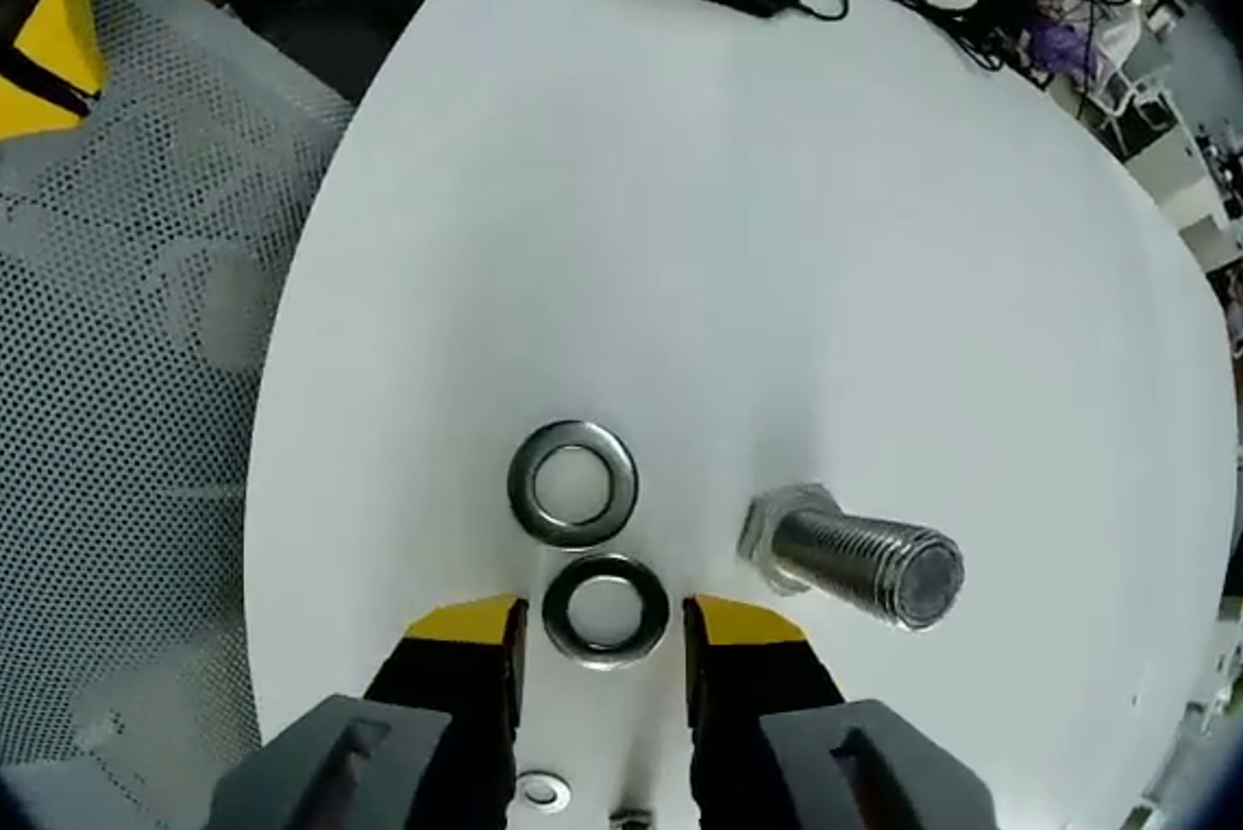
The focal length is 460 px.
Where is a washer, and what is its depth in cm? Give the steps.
Pixel: (549, 530)
Opposite edges: (508, 484), (636, 484)
Size in the image = 636 - 508 = 128 px
Real size: about 3.6 cm
Depth = focal length * real size / size in the image = 460 * 3.6 / 128 = 12.9 cm
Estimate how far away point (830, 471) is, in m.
0.13
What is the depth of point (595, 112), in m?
0.15
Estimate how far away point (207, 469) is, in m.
0.14
